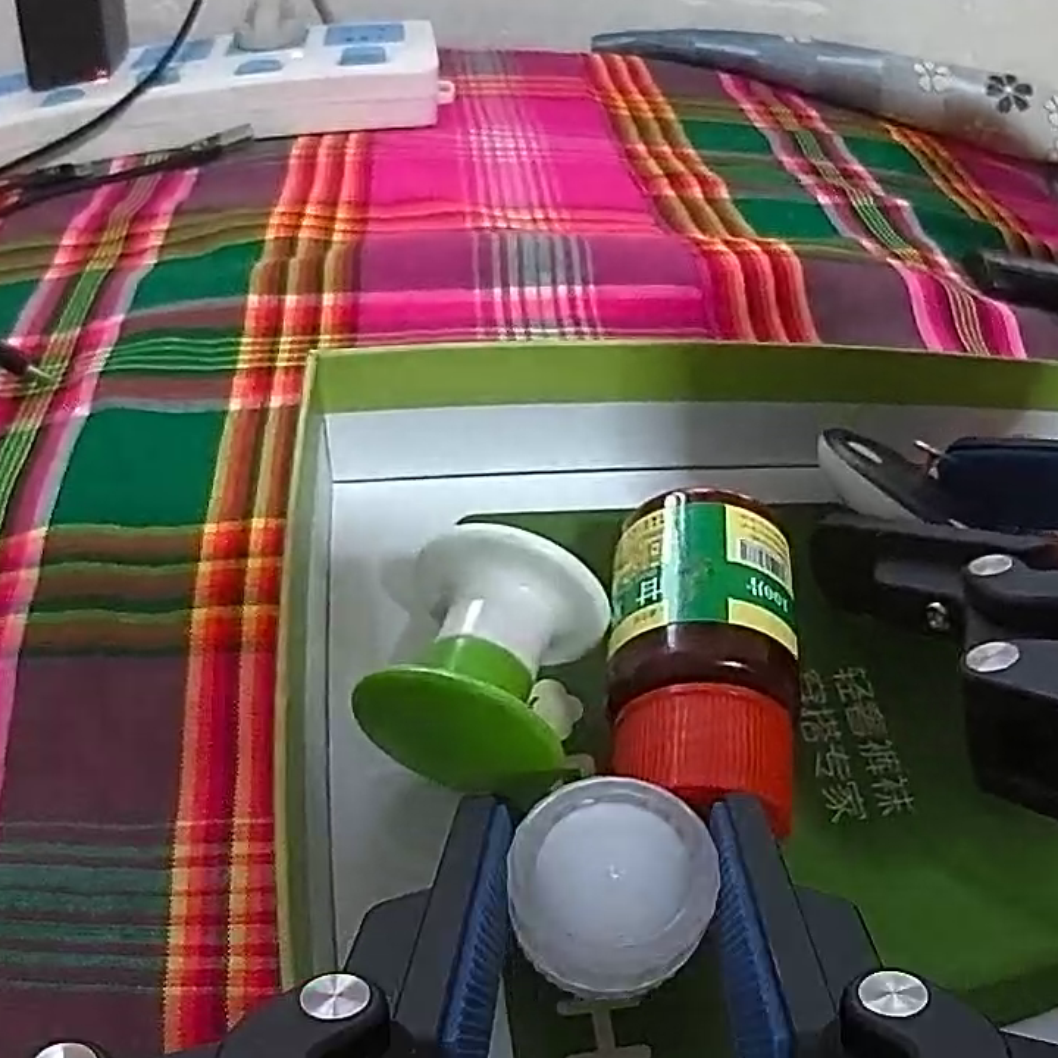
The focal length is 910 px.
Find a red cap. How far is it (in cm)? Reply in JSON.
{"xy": [706, 744], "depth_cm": 12.5}
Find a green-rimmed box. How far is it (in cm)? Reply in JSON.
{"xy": [753, 371], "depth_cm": 18.0}
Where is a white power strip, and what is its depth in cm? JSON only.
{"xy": [150, 106], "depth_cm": 27.4}
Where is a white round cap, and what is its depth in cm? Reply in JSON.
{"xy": [616, 892], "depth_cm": 11.0}
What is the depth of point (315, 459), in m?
0.156
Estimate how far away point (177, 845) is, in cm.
13.3
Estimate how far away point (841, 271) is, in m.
0.258
